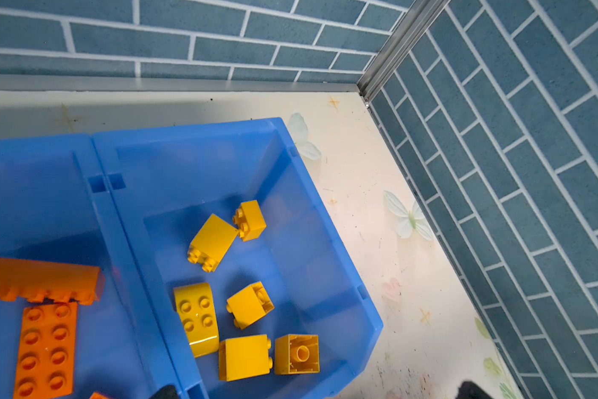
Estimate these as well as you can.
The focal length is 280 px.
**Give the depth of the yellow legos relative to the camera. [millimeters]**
about 282 mm

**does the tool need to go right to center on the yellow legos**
no

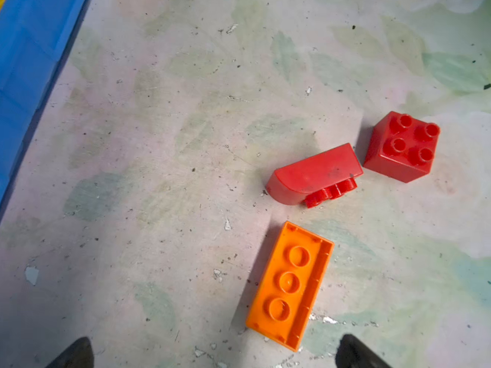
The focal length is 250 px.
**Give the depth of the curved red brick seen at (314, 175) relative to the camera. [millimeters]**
about 143 mm

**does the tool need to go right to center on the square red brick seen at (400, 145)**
yes

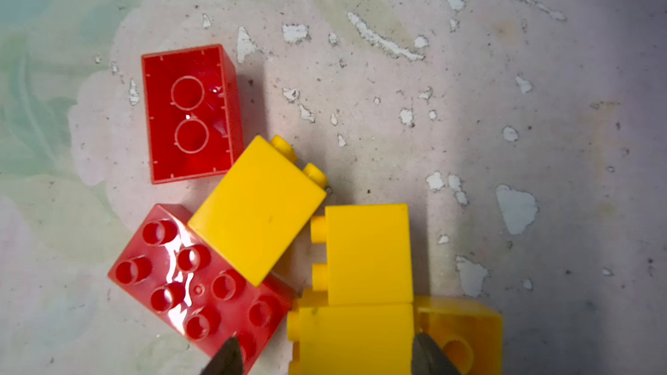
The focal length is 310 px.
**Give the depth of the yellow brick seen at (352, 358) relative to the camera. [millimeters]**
about 106 mm

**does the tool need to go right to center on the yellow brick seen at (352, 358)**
yes

